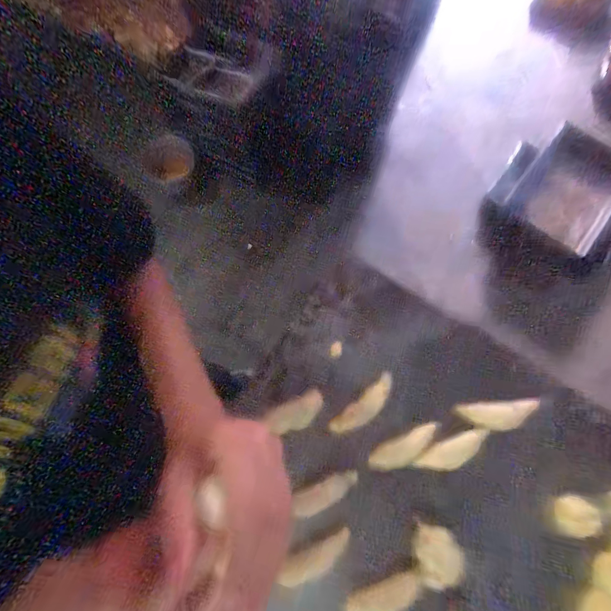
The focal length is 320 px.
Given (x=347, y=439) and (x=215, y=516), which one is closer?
(x=215, y=516)

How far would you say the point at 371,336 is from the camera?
0.43 metres

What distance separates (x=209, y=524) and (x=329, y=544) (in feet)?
0.90

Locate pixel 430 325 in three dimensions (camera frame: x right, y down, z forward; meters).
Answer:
(0.165, 0.026, 0.421)

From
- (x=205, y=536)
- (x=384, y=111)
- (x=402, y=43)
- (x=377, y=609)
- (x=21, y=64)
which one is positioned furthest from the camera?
(x=377, y=609)

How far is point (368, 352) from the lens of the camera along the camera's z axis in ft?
1.39

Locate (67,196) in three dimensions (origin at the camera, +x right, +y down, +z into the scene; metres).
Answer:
(-0.246, -0.112, 0.328)

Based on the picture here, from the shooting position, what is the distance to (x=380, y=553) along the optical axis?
370mm

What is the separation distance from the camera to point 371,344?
0.42m

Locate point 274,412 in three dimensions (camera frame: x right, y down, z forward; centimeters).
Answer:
(-3.9, 13.2, 39.0)

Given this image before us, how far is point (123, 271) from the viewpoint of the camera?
37.7 cm

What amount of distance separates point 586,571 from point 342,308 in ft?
1.32

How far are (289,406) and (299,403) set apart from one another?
12mm

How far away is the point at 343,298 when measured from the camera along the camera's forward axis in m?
0.42

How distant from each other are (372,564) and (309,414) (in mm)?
180

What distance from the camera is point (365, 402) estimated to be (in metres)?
0.39

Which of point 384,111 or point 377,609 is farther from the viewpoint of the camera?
point 377,609

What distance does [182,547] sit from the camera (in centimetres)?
16.5

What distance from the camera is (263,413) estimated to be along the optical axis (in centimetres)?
38.9

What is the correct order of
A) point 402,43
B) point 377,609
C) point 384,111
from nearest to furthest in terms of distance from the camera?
point 402,43 < point 384,111 < point 377,609

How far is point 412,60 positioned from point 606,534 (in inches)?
20.10

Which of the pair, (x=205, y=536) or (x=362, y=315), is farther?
(x=362, y=315)
